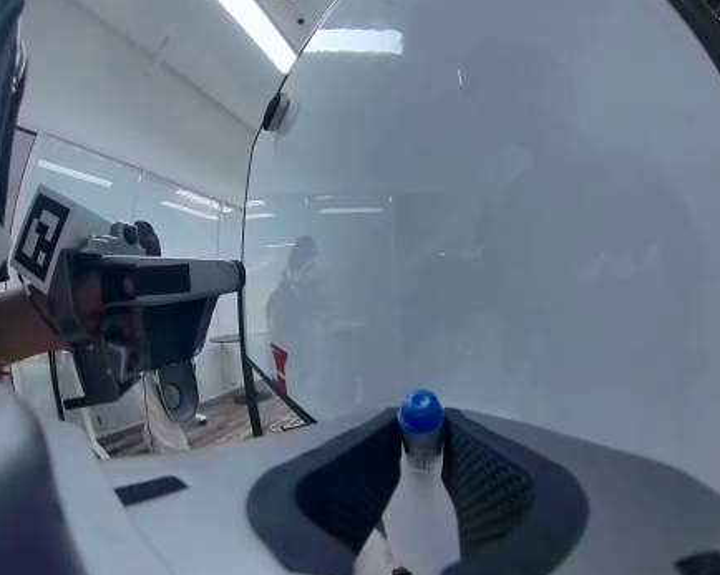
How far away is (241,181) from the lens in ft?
10.92

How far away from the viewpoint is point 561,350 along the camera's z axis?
10.0cm

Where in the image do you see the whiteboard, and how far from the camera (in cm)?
(551,229), 10.4 cm

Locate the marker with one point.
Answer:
(420, 512)

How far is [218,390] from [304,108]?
11.750ft

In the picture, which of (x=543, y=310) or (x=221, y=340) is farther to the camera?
(x=221, y=340)

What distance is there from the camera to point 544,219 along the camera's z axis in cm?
10.7

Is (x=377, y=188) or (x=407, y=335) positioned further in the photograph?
(x=377, y=188)

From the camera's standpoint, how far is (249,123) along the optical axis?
10.198 ft

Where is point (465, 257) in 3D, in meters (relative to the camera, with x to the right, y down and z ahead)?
(0.068, -0.020, 0.153)

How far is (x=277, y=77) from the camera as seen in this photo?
233.7 cm

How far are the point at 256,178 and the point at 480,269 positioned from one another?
0.89 meters

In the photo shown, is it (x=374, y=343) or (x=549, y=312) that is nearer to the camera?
(x=549, y=312)

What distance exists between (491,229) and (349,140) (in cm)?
23.5

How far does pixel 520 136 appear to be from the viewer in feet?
0.38

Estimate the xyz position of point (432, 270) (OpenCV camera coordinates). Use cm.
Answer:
(5.3, -1.2, 17.8)

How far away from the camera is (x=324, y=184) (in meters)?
0.34

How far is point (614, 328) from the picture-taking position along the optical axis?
7.7 centimetres

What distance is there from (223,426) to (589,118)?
10.844 feet
